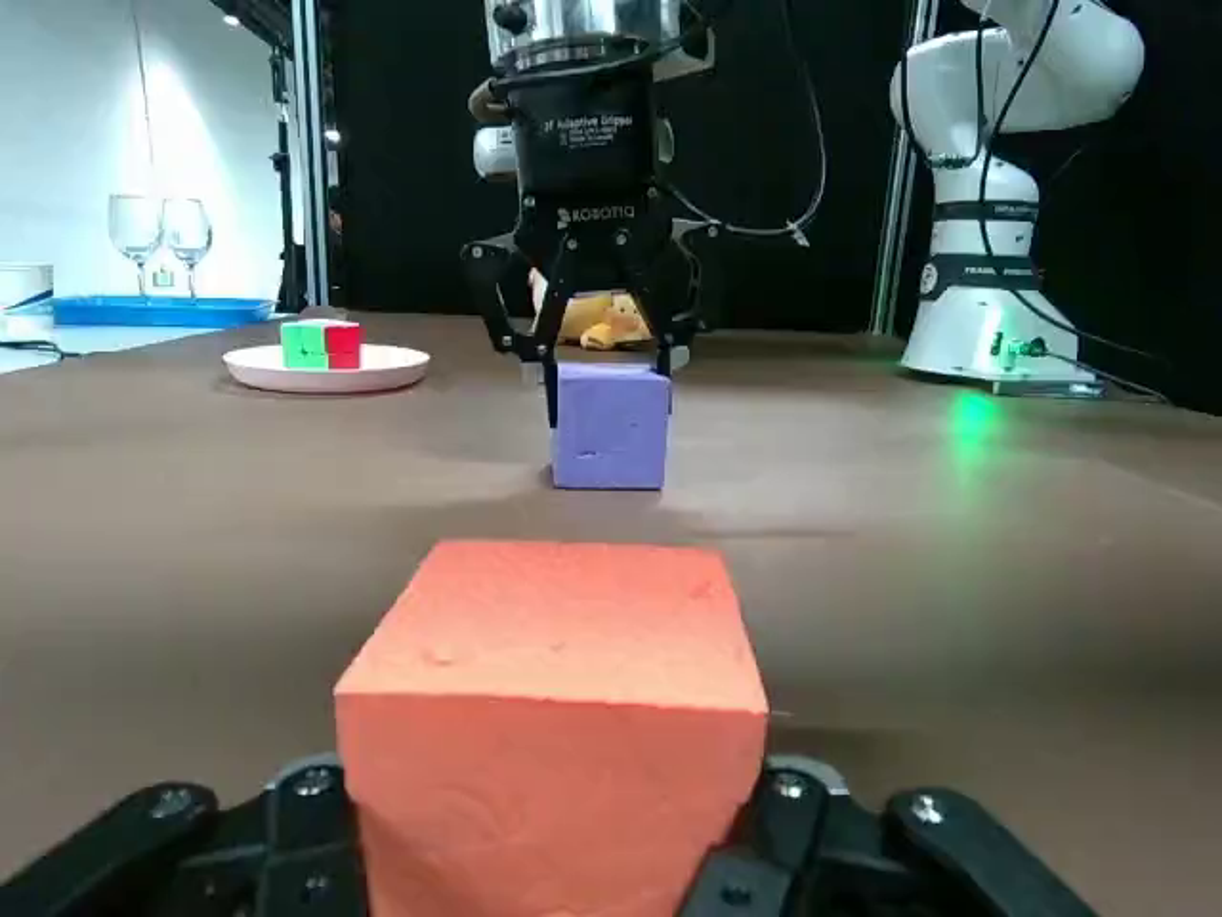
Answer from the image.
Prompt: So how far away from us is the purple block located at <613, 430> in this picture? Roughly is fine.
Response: 39 cm

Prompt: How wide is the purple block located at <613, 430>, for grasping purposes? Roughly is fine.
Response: 6 cm

